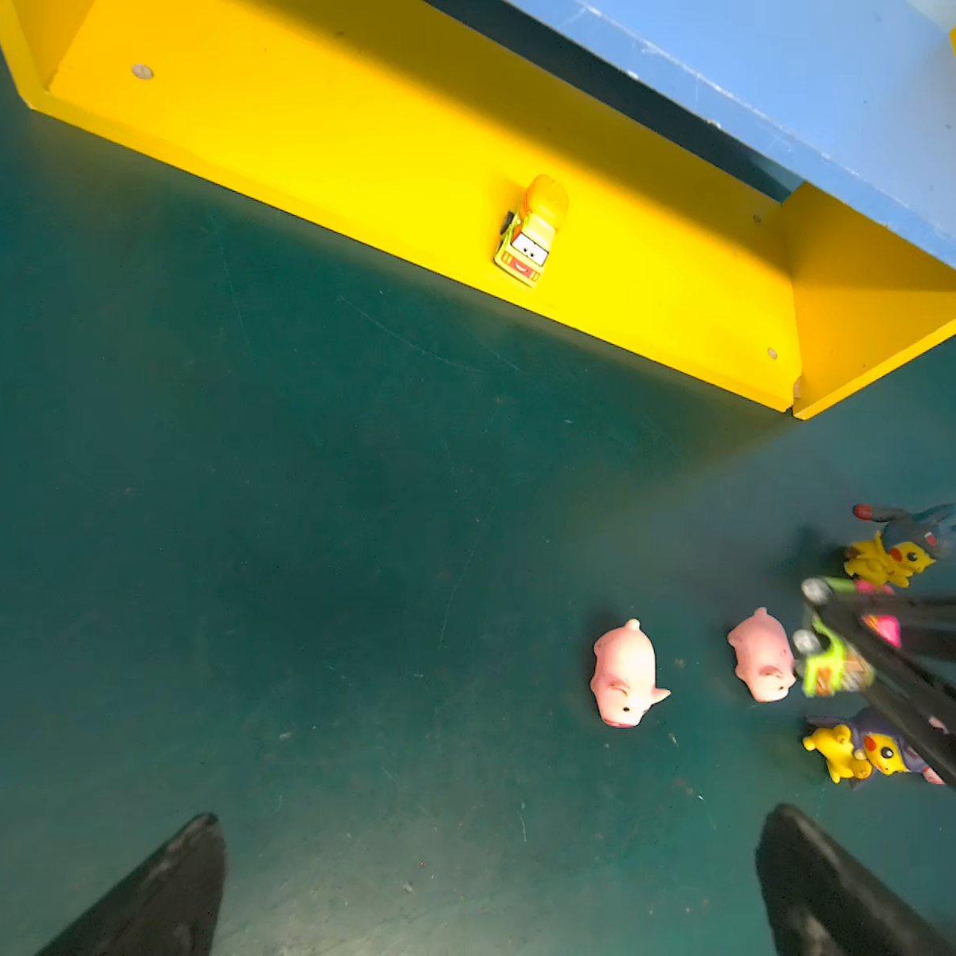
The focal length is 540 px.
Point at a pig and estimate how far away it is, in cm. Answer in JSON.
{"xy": [625, 688], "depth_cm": 25.9}
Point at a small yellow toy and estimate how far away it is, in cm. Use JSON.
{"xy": [530, 227], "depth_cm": 29.8}
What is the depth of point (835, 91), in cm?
26.1
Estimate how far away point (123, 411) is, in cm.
23.3
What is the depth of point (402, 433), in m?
0.279
